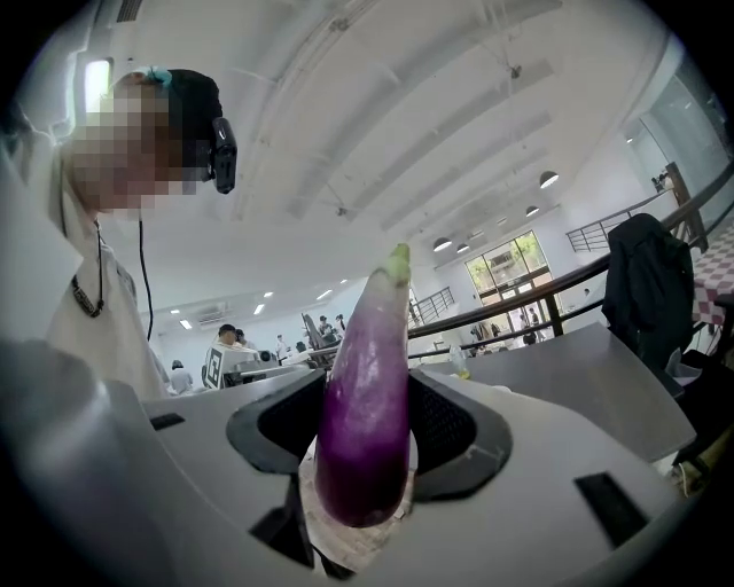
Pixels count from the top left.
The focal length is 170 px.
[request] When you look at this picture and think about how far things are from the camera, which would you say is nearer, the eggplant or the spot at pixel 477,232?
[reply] The eggplant.
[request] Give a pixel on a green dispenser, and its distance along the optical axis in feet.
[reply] Not in view.
